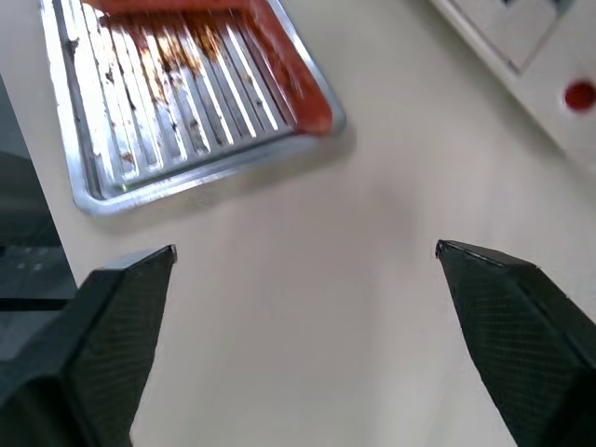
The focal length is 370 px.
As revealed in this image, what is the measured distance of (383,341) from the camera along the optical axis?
16.7 cm

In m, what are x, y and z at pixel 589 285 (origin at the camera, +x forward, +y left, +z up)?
(0.176, -0.144, -0.030)

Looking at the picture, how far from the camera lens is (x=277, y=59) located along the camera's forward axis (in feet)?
0.735

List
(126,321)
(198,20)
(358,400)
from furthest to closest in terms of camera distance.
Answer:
(198,20) > (358,400) > (126,321)

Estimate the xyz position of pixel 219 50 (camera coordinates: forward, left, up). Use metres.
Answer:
(0.224, 0.046, 0.106)

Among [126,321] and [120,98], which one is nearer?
[126,321]

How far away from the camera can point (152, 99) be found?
203 mm

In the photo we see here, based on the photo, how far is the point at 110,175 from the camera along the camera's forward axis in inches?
7.11

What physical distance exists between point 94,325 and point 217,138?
0.509 feet

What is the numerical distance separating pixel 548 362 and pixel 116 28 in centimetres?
25.8

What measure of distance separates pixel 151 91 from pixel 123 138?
0.112ft

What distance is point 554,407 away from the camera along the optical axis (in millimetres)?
60

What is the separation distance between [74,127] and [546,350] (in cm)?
21.0

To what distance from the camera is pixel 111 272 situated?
75 mm

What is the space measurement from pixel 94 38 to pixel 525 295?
0.248 metres

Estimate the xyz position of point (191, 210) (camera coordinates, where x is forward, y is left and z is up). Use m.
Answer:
(0.196, 0.055, 0.007)

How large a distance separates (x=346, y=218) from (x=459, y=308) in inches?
4.23

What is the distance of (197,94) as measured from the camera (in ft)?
0.690

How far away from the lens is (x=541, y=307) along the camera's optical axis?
0.064 m

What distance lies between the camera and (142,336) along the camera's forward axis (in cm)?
7.8

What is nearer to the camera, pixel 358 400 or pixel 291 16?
pixel 358 400

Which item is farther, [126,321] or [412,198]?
[412,198]

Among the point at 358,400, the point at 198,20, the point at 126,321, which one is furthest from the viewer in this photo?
the point at 198,20
